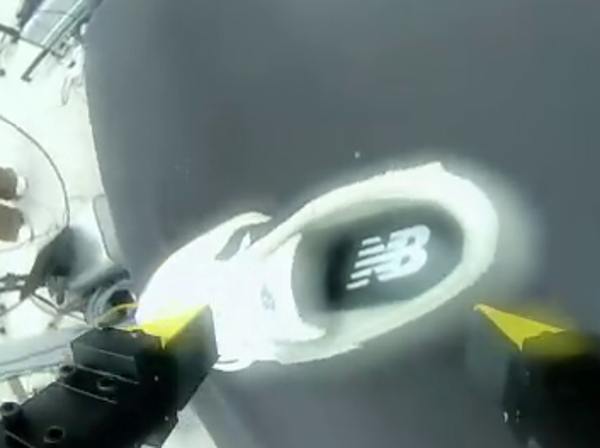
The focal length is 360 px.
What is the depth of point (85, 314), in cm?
88.4
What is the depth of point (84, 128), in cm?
134.2
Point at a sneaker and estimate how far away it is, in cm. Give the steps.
Position in the image: (395, 250)
Opposite edges: (316, 197), (358, 347)
Size in pixels = √((358 - 316)² + (347 - 197)²) = 156 px
Physical size ≈ 8.6 cm
Distance from the camera = focal length · physical size / size in pixels = 360 · 8.6 / 156 = 19.8 cm
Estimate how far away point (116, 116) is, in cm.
33.8
